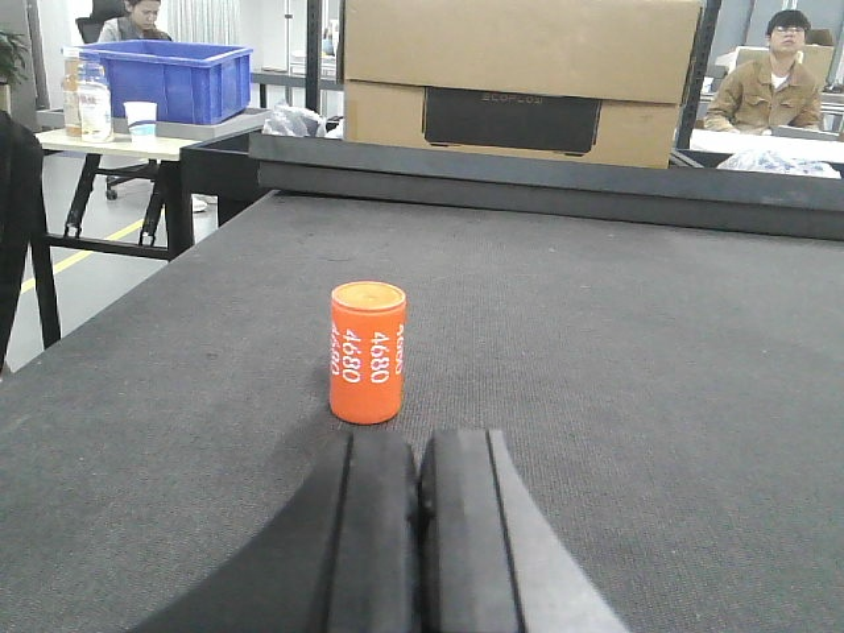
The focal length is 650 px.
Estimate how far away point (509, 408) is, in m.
0.425
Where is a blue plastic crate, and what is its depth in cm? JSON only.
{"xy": [172, 79], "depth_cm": 136.5}
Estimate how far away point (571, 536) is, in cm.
32.1
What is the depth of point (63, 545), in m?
0.296
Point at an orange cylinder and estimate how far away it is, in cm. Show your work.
Pixel: (368, 352)
Opposite edges: (330, 352), (404, 352)
Apparent span = 404 - 330 = 74 px
Real span ≈ 4.4 cm
Depth = focal length * real span / apparent span = 650 * 4.4 / 74 = 38.6 cm
